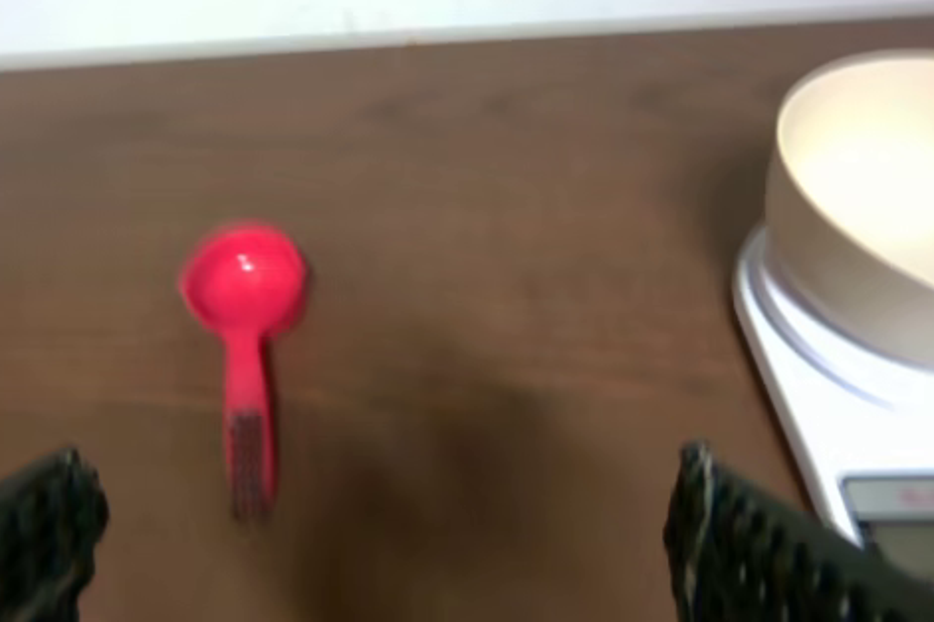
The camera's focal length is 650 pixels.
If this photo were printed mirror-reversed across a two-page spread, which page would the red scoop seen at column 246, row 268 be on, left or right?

right

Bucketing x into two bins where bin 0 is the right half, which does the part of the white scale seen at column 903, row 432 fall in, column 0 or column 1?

column 0

